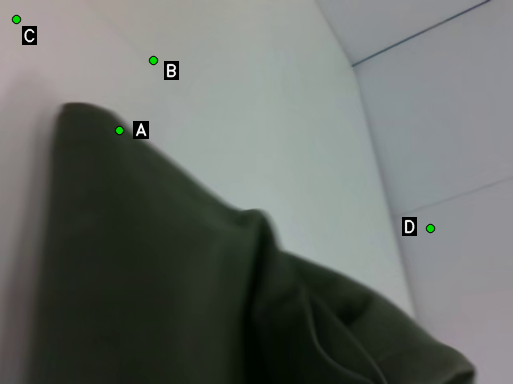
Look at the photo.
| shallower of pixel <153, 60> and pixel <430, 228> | Pixel <153, 60>. |
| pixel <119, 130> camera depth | 20.9 cm. |
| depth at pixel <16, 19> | 21.7 cm. |
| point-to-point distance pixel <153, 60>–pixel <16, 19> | 10.5 cm. |
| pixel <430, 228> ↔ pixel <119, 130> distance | 73.4 cm. |
